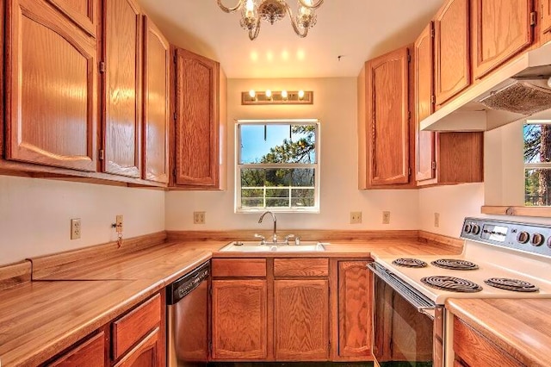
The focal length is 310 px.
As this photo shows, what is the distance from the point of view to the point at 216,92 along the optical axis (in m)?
2.37

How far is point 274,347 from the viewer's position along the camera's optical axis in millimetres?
2084

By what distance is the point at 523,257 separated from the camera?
138cm

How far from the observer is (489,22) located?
1342mm

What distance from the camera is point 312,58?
7.67 feet

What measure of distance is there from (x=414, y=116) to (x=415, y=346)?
1.41 meters

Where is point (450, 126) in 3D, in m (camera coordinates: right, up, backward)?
(0.91, 0.30, -1.62)

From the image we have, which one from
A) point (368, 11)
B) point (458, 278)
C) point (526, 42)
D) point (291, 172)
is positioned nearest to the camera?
point (526, 42)

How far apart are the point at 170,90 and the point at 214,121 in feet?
1.22

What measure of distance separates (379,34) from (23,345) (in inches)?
89.2

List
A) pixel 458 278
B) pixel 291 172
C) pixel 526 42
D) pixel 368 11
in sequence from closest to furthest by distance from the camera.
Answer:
pixel 526 42, pixel 458 278, pixel 368 11, pixel 291 172

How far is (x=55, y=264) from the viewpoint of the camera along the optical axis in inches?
57.2

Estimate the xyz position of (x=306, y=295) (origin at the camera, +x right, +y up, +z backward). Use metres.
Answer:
(0.21, -0.75, -2.10)

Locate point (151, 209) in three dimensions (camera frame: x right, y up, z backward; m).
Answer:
(-0.97, -0.21, -2.46)

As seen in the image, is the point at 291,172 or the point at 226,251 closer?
the point at 226,251

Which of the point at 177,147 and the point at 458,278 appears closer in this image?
the point at 458,278

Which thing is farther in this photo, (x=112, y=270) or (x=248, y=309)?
(x=248, y=309)

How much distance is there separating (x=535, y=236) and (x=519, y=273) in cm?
19

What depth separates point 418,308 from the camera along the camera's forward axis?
1.23m

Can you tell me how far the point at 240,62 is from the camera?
7.93 feet

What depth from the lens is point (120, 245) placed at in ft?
6.48

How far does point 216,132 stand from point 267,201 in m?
0.80

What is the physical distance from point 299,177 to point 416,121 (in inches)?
42.8
